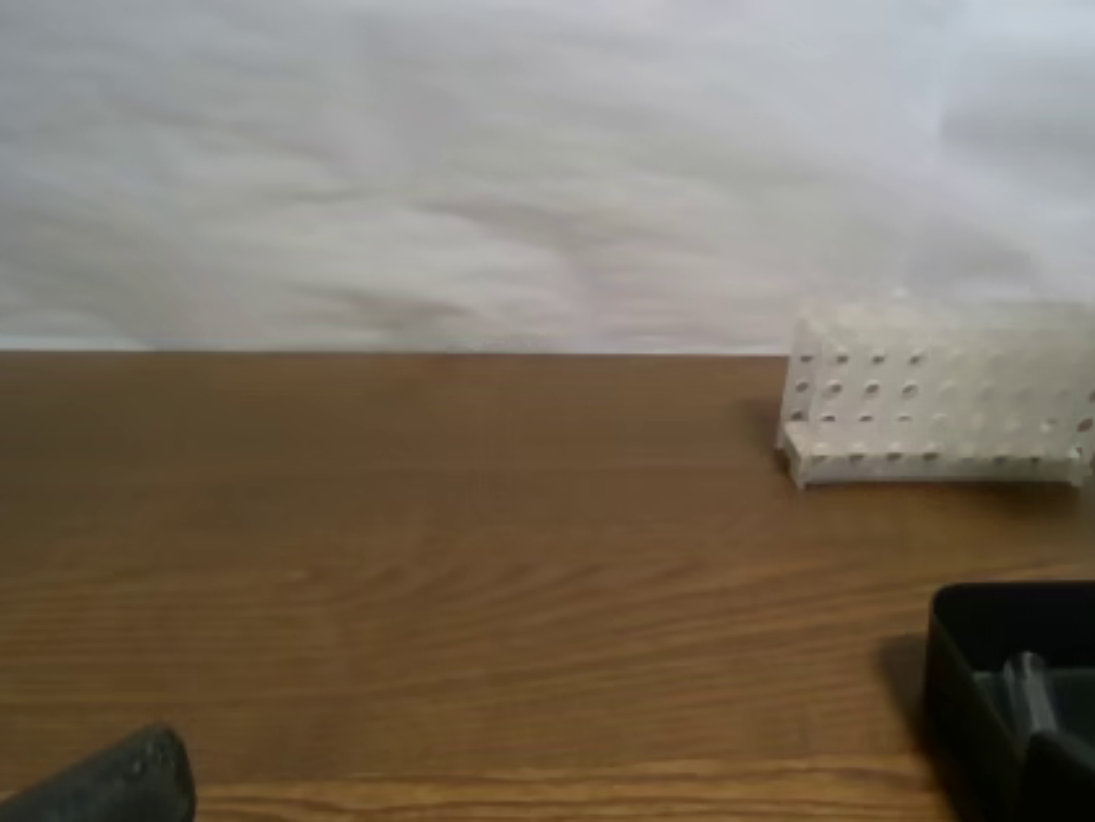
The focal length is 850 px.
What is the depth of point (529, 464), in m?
0.497
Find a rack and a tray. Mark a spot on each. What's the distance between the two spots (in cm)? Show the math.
Rack: pixel (958, 394), depth: about 46.7 cm
Tray: pixel (1085, 807), depth: about 8.0 cm
Offset across the image: about 17.2 cm
Depth offset = 46.7 - 8.0 = 38.7 cm
Straight-line distance = sqrt(offset across the image^2 + depth offset^2) = sqrt(17.2^2 + 38.7^2) = 42.4 cm
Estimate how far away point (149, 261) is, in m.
0.580
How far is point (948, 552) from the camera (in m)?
0.437
